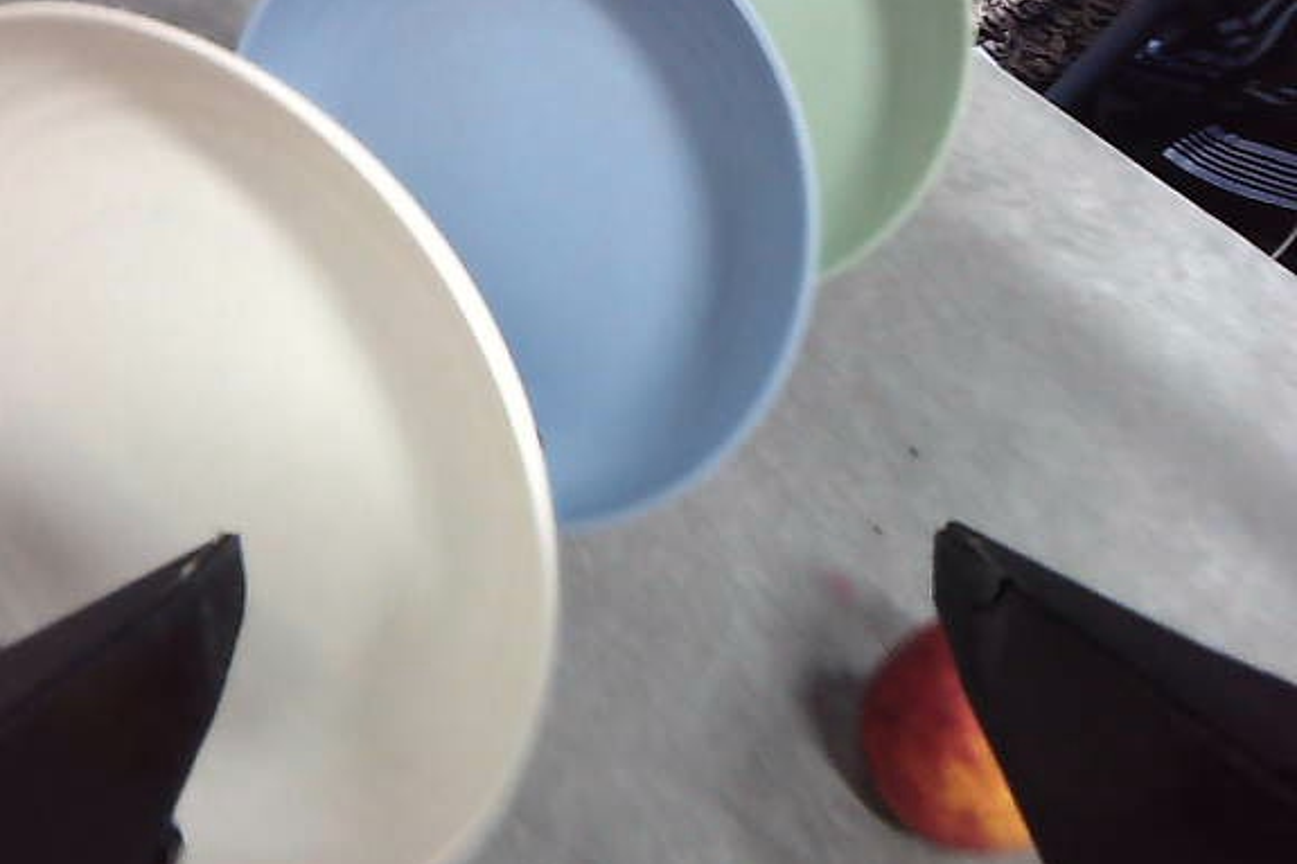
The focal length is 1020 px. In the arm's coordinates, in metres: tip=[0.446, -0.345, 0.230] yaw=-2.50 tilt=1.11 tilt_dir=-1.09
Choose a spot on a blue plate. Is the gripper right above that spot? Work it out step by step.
Blue plate: at (553, 66)
Where the gripper would land: (425, 842)
Error right in the image ≈ 0.008 m
Error up in the image ≈ 0.211 m
Image right, in the arm's axes = (cos(yaw), sin(yaw)) = (cos(-2.50), sin(-2.50)) = (-0.801, -0.598)
Image up, in the arm's axes = (-sin(yaw), cos(yaw)) = (0.598, -0.801)
Move = error right × image right + error up × image up = 0.008 × (-0.801, -0.598) + 0.211 × (0.598, -0.801) = (0.120, -0.174) m
New position = tip + move = (0.446, -0.345) + (0.120, -0.174) = (0.566, -0.519) m
Distance to move = √(0.120² + (-0.174)²) = 0.211 m
Lined up (within 0.02 m)? 0.211 ≥ 0.02, so no
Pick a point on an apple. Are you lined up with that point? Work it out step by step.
Apple: at (928, 750)
Where the gripper would land: (425, 842)
Error right in the image ≈ 0.163 m
Error up in the image ≈ 0.054 m
Image right, in the arm's axes = (cos(yaw), sin(yaw)) = (cos(-2.50), sin(-2.50)) = (-0.801, -0.598)
Image up, in the arm's axes = (-sin(yaw), cos(yaw)) = (0.598, -0.801)
Move = error right × image right + error up × image up = 0.163 × (-0.801, -0.598) + 0.054 × (0.598, -0.801) = (-0.098, -0.141) m
New position = tip + move = (0.446, -0.345) + (-0.098, -0.141) = (0.348, -0.486) m
Distance to move = √((-0.098)² + (-0.141)²) = 0.172 m
Lined up (within 0.02 m)? 0.172 ≥ 0.02, so no
